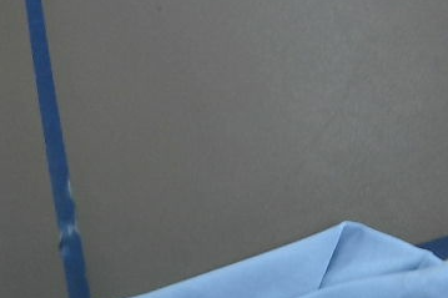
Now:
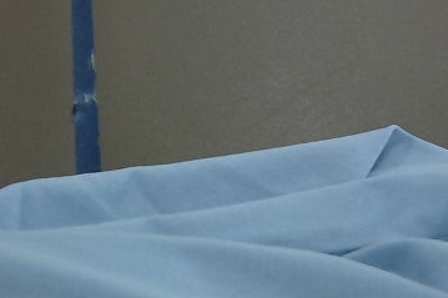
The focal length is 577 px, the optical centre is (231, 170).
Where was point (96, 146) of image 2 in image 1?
[84, 279]
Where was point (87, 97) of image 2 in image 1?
[70, 229]
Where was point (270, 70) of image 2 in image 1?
[230, 175]
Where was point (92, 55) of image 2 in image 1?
[69, 182]
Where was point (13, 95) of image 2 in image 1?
[5, 238]
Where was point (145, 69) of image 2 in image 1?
[117, 191]
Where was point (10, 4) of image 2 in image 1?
out of view
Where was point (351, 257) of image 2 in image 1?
out of view
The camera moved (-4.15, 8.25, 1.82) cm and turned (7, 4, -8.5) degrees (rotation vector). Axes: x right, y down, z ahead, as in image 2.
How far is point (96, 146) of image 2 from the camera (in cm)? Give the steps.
Same point in image 1: (84, 279)
Lens distortion: small
Without the rotation = (84, 279) rotated by (-7, -4, 8.5) degrees = (15, 330)
Disparity in y = 330 − 146 = 184 px
Pixels from centre = 330 − 170 = 160 px
Depth = (focal length × move down − pixels from centre × move ahead) ÷ disparity = (577 × 8.25 − 160 × 1.82) ÷ 184 = (4760.25 − 291.2) ÷ 184 = 4469.05 ÷ 184 = 24.3 cm
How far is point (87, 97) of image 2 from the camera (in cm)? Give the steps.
Same point in image 1: (70, 229)
Lens distortion: small
Without the rotation = (70, 229) rotated by (-7, -4, 8.5) degrees = (10, 275)
Disparity in y = 275 − 97 = 178 px
Pixels from centre = 275 − 170 = 105 px
Depth = (focal length × move down − pixels from centre × move ahead) ÷ disparity = (577 × 8.25 − 105 × 1.82) ÷ 178 = (4760.25 − 191.1) ÷ 178 = 4569.15 ÷ 178 = 25.7 cm
